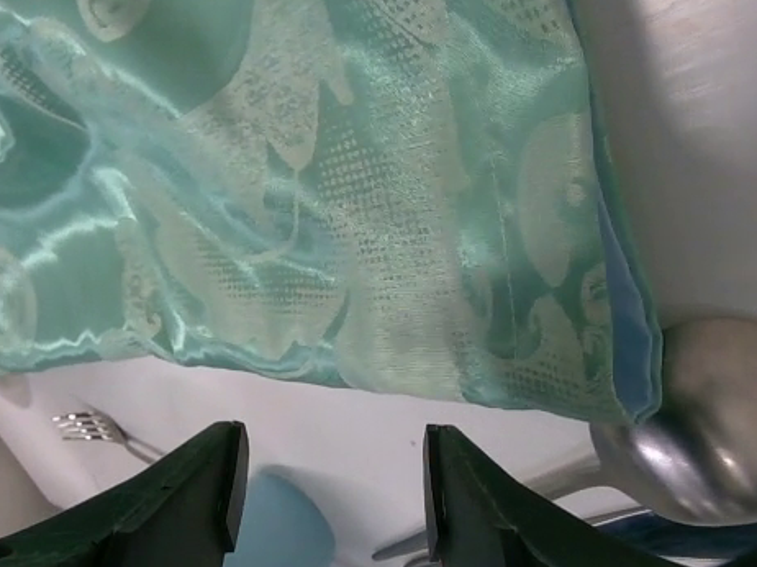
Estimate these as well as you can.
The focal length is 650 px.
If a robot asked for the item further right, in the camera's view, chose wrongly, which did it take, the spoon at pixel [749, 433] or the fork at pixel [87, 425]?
The fork.
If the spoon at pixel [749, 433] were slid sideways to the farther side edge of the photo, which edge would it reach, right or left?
Left.
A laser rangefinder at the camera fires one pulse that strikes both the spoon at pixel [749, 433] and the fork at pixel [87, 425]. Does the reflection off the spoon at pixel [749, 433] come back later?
No.
